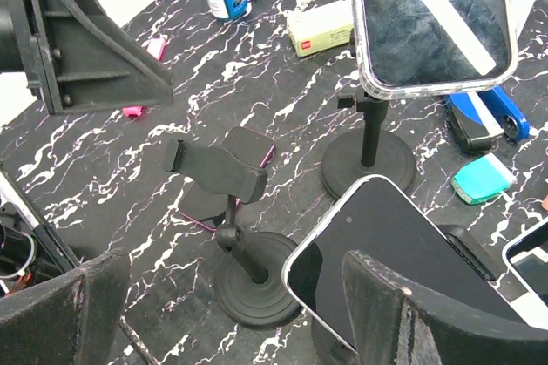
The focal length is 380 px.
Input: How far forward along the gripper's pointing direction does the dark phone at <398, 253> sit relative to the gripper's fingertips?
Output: Around 0.017 m to go.
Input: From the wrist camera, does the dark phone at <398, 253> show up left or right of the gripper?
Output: Confirmed: right.
